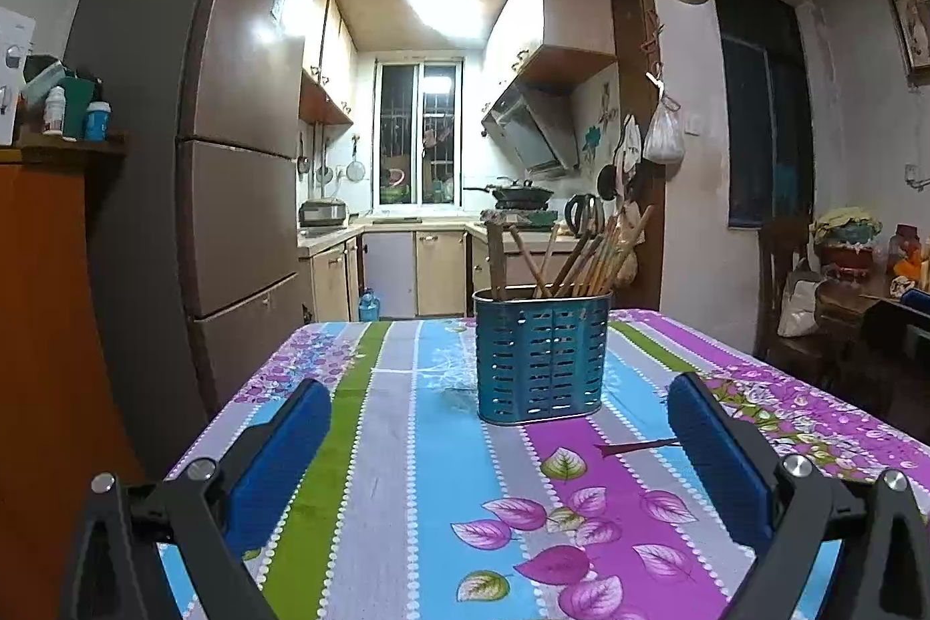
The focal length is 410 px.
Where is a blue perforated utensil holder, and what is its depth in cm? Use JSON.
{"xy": [540, 352], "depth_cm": 42.2}
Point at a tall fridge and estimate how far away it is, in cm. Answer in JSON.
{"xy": [195, 282], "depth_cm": 62.9}
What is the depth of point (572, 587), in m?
0.203
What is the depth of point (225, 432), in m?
0.355
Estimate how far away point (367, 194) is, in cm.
334.6
